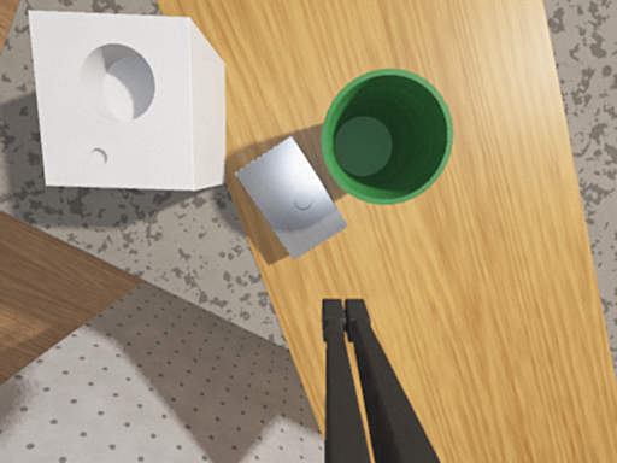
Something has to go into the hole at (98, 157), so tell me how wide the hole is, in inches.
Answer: 0.4
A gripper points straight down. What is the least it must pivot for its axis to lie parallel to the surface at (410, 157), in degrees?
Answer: 8
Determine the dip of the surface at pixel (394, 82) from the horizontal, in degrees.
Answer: 82
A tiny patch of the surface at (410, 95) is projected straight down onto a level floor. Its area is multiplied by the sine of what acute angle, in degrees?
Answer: 8
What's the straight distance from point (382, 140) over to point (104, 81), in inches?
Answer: 7.1
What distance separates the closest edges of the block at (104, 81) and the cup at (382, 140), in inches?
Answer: 2.6
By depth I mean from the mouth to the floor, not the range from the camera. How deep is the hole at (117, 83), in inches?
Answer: 0.8
